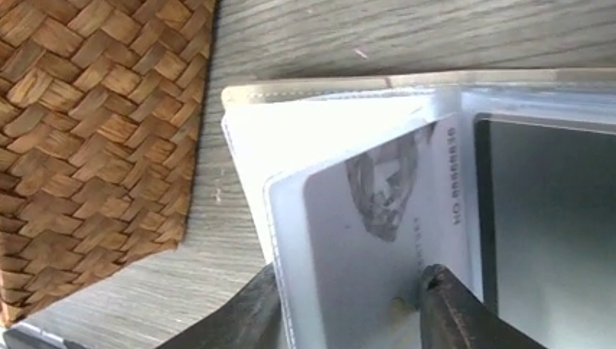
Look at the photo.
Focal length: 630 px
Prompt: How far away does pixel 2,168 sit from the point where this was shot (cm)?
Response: Pixel 2,168 sits about 18.9 centimeters away.

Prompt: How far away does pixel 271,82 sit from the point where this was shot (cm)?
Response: Pixel 271,82 sits about 20.5 centimeters away.

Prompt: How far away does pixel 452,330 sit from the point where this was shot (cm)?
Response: Pixel 452,330 sits about 9.6 centimeters away.

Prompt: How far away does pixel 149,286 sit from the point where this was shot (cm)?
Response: Pixel 149,286 sits about 33.2 centimeters away.

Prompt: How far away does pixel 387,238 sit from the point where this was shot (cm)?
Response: Pixel 387,238 sits about 13.5 centimeters away.

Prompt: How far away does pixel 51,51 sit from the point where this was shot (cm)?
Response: Pixel 51,51 sits about 17.3 centimeters away.

